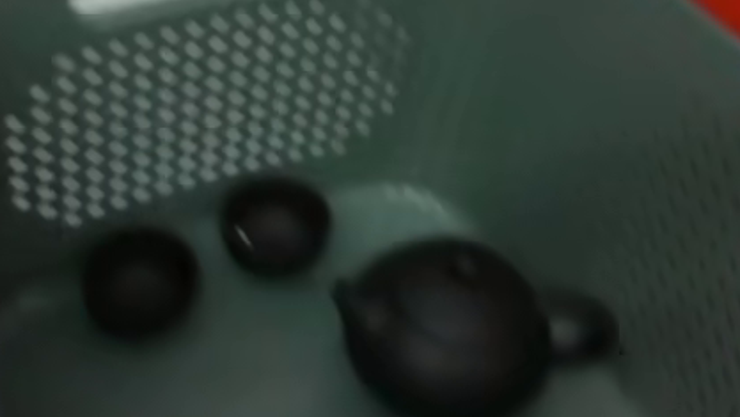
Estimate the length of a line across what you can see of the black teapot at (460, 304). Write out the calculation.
Physical span ≈ 7.2 cm
Edges: (423, 241), (520, 405)
Apparent span = √((520 - 423)² + (405 - 241)²) = 191 px
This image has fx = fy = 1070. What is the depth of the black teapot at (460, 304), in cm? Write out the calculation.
Depth = focal length · physical span / apparent span = 1070 · 7.2 / 191 = 40.3 cm
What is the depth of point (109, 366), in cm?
43.4
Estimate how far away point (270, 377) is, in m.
0.439
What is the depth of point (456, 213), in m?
0.512
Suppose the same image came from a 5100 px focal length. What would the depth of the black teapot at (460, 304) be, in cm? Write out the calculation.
Depth = focal length · physical span / apparent span = 5100 · 7.2 / 191 = 192.3 cm
